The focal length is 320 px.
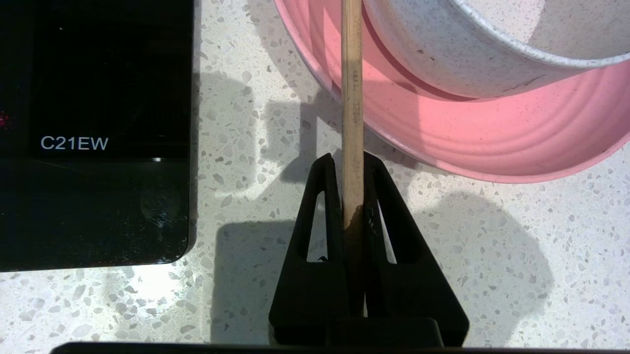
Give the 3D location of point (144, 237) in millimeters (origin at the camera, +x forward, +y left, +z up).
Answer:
(116, 62, -21)

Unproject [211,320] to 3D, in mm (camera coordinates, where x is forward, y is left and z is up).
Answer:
(120, 39, -53)

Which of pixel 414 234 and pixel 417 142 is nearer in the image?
pixel 414 234

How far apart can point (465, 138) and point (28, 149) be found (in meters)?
0.171

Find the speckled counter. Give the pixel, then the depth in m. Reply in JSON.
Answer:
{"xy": [245, 123], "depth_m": 0.131}

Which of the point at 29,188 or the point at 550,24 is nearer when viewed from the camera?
the point at 29,188

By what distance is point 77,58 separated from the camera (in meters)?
0.119

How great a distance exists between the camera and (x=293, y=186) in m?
0.132

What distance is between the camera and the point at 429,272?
0.080 meters

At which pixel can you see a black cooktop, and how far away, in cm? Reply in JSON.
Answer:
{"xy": [94, 132], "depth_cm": 11.7}

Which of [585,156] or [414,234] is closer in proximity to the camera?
[414,234]

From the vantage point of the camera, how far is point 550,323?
0.146m

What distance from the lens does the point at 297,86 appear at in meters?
0.137

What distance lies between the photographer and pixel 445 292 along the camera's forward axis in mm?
76

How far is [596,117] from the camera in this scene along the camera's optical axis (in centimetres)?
14.2

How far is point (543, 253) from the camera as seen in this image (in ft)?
0.487

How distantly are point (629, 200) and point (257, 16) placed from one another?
0.202 metres

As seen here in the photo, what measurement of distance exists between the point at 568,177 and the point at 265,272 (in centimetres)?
15.2

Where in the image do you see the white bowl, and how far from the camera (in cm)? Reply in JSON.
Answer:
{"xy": [443, 59], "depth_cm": 10.9}

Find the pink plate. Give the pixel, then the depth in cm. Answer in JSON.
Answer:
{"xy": [492, 142], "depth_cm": 14.2}

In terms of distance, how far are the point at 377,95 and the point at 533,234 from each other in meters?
0.099
